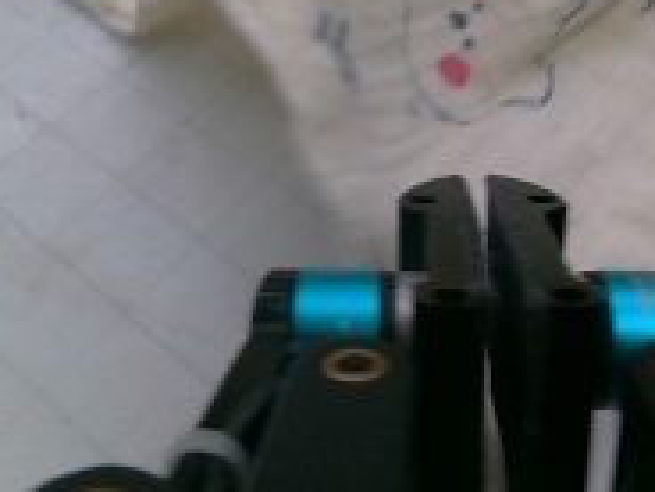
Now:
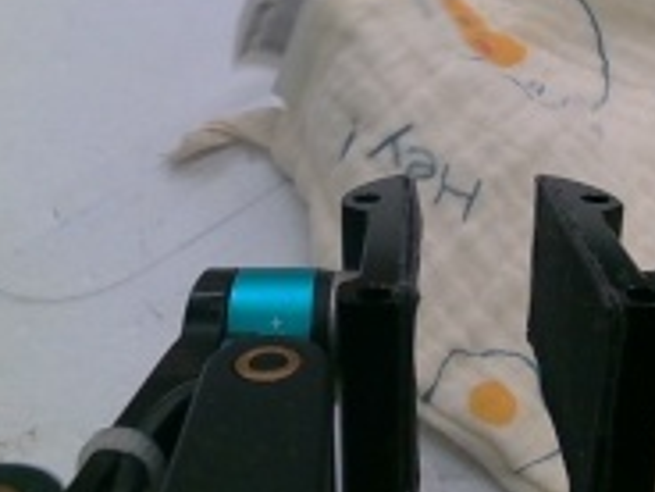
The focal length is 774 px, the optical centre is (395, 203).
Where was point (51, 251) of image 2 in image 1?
out of view
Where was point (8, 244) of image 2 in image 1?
out of view
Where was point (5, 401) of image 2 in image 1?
out of view
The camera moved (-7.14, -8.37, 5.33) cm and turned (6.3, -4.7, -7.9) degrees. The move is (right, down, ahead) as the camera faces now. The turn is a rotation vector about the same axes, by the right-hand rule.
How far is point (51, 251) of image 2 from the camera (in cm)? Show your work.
Same point in image 1: out of view, so can't triangulate
Depth ≈ 17.3 cm
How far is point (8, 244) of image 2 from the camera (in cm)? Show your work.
Same point in image 1: out of view, so can't triangulate
Depth ≈ 17.3 cm
